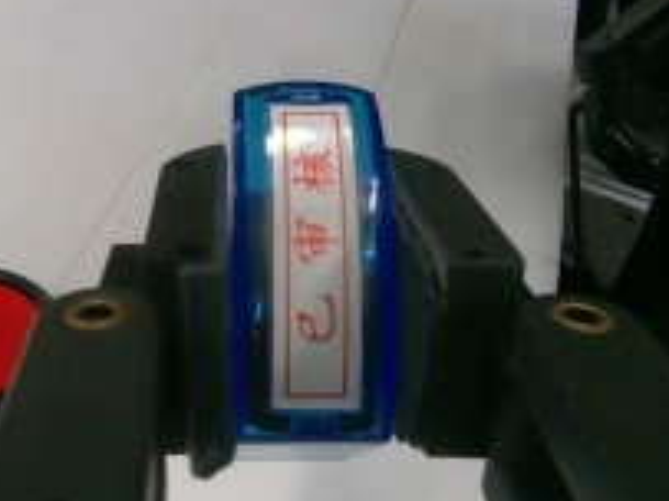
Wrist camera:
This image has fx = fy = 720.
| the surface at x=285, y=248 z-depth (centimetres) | 10.1 |
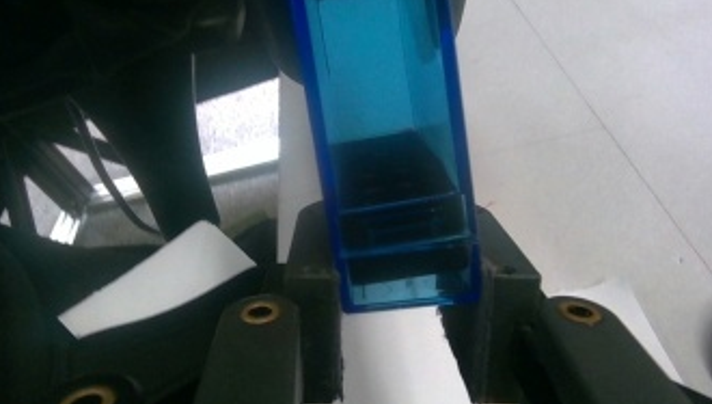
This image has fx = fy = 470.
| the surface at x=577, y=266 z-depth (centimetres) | 22.0 |
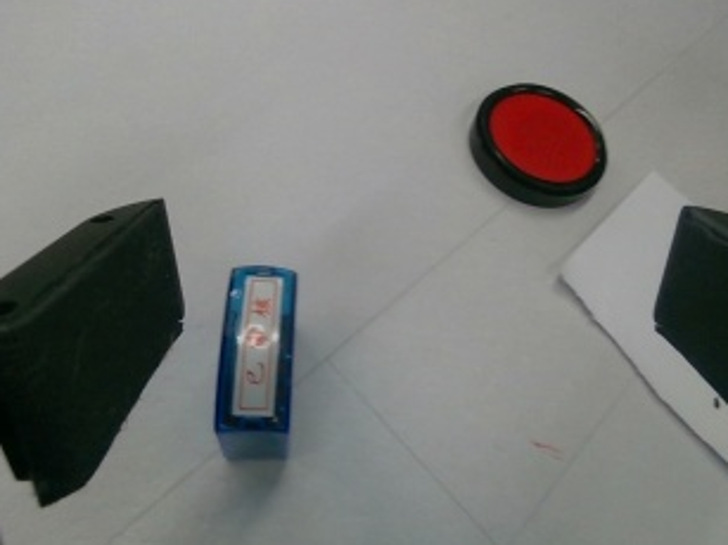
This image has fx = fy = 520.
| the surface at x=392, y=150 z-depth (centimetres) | 24.4 |
